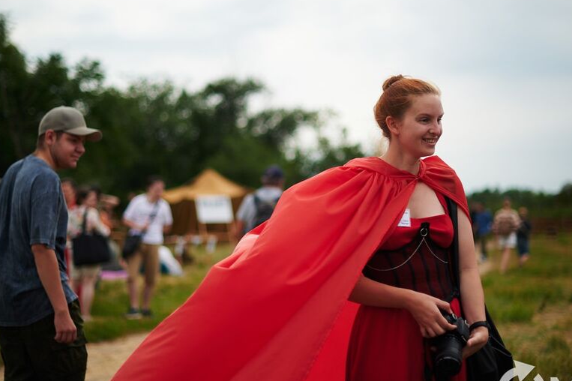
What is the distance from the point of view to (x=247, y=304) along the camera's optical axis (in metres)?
2.93

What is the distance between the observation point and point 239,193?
1448 inches

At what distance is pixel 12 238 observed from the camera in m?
3.70

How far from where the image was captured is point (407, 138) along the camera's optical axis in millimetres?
2971

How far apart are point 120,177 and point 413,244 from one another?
56.3 m

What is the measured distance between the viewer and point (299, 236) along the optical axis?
294 centimetres

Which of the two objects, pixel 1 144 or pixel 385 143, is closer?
pixel 385 143

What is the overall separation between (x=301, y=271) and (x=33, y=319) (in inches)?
67.7

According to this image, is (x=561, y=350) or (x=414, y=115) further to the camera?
(x=561, y=350)

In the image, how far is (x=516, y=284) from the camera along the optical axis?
1451 centimetres

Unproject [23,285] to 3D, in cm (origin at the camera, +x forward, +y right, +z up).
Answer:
(365, -152, -55)

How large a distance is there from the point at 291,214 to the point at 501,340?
3.90 feet

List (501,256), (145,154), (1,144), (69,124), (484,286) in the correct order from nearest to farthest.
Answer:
(69,124) < (484,286) < (501,256) < (1,144) < (145,154)

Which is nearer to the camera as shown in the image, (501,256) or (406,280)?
(406,280)

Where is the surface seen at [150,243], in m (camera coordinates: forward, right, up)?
(10.51, -2.25, -0.88)

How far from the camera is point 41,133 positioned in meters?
3.87

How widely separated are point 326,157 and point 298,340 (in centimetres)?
5751

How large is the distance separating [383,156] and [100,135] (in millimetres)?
2036

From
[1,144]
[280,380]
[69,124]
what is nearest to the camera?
[280,380]

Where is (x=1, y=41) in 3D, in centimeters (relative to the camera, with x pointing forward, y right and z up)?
(3563, -1607, 839)

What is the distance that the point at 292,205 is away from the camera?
3.03 m

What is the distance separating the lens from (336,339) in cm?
365

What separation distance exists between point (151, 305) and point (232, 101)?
2133 inches
